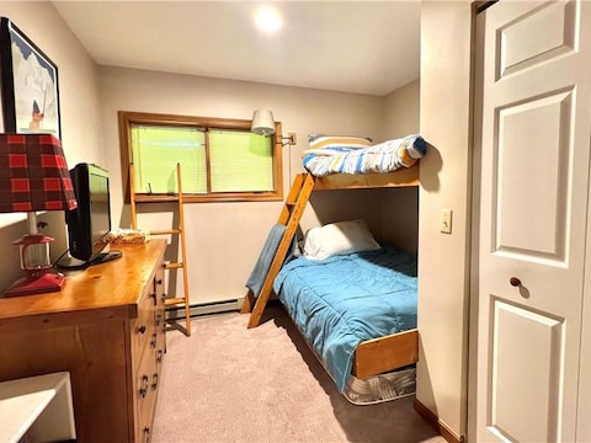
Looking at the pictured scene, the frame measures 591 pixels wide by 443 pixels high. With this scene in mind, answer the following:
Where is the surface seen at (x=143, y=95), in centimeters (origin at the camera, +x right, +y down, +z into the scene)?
(-134, -113, 300)

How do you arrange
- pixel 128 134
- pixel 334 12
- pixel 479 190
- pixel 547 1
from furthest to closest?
pixel 128 134 → pixel 334 12 → pixel 479 190 → pixel 547 1

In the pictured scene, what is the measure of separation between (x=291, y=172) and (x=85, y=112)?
1.78 m

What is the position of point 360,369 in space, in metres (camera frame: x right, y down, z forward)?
(0.32, 0.72, 1.54)

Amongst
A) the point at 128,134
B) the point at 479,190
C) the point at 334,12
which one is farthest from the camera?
the point at 128,134

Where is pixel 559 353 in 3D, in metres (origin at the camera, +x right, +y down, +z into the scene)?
(0.89, 0.45, 1.02)

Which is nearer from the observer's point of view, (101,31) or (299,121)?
(101,31)

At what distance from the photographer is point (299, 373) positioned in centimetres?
217

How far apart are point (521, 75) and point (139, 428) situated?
6.22ft

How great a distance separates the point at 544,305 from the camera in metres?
1.05

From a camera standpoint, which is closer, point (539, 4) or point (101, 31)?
point (539, 4)

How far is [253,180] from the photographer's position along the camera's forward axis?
11.1 feet

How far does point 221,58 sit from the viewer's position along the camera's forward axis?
268 centimetres

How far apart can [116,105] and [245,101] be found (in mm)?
1121

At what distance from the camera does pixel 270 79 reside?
10.3 ft

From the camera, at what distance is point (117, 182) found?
3020mm

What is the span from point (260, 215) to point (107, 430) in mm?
2361

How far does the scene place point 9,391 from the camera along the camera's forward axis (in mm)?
966

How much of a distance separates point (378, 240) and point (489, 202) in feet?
8.35

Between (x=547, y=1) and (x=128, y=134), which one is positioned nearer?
(x=547, y=1)

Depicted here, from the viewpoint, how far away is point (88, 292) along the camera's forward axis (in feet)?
4.03

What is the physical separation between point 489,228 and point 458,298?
1.16ft

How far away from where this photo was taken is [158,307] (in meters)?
2.02
